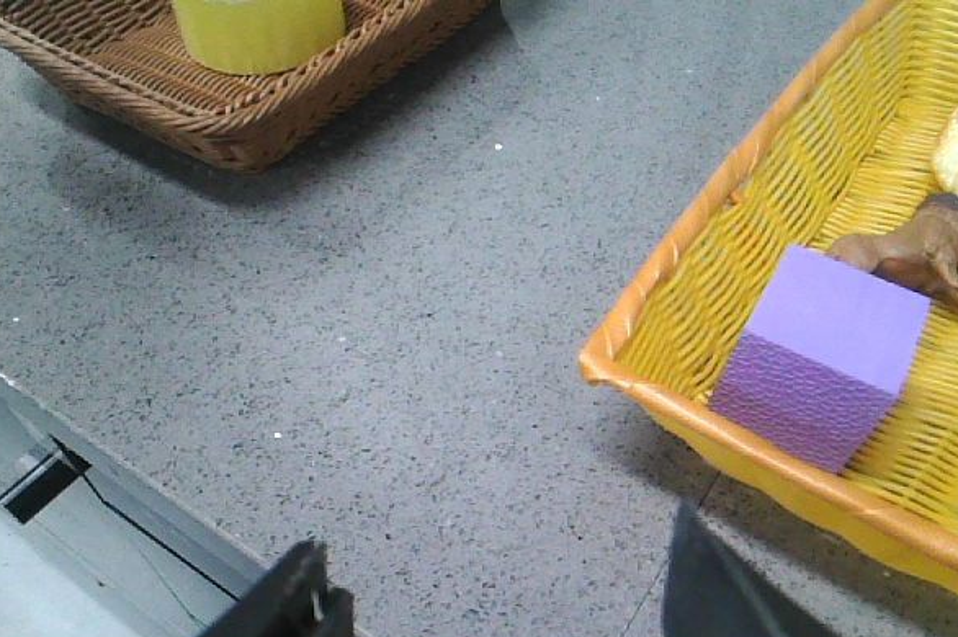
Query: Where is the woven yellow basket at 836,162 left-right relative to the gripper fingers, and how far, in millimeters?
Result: Right 190 mm
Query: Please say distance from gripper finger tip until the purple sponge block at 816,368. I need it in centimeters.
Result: 22.5 cm
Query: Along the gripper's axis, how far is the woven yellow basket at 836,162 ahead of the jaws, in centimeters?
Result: 37.1 cm
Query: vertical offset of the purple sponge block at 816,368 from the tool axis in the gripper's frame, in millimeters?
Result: Down 34 mm
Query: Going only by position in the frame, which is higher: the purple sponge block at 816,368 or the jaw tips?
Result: The purple sponge block at 816,368
